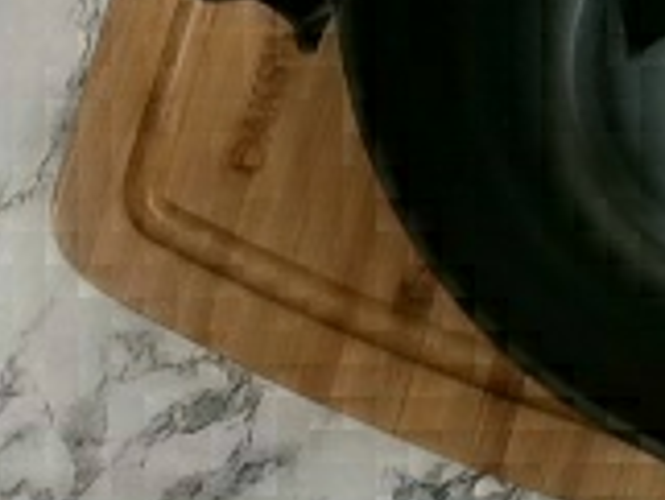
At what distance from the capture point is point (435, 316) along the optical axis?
0.861 feet

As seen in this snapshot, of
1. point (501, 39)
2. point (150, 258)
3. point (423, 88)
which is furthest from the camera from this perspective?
point (150, 258)

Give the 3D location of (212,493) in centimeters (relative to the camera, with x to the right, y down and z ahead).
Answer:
(-2.7, 5.4, 28.2)

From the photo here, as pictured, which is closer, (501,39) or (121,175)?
(501,39)

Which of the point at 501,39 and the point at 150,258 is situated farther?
the point at 150,258

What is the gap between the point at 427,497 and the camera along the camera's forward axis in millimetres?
275

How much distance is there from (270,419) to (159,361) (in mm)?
29

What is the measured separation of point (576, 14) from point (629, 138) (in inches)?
1.06

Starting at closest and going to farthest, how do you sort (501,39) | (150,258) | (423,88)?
(423,88)
(501,39)
(150,258)

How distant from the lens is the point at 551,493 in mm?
254

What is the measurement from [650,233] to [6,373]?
14.7 cm

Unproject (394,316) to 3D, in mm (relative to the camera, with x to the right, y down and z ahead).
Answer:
(13, 14, 263)

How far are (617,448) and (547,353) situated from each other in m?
0.07

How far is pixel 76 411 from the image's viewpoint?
0.29 metres

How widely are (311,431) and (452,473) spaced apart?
3.2cm

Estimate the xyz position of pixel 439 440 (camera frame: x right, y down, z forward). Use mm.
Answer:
(21, 38, 258)

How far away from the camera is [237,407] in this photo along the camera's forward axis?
0.28m

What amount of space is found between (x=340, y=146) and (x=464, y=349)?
0.162 feet

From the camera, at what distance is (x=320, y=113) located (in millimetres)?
270

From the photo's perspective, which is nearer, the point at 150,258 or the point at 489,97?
the point at 489,97

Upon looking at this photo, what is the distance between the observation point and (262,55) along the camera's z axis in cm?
27.3

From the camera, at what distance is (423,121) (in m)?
0.22

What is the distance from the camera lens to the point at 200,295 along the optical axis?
0.27 metres
